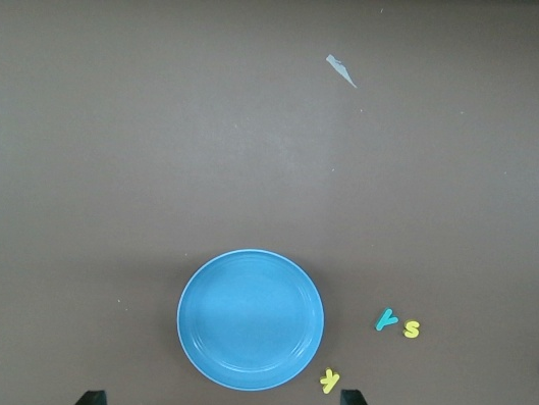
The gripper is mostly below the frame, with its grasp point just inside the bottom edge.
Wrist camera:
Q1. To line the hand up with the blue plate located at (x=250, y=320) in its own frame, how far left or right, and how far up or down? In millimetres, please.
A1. 10 mm to the right, 71 mm down

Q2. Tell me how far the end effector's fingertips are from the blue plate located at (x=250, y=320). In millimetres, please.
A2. 389 mm

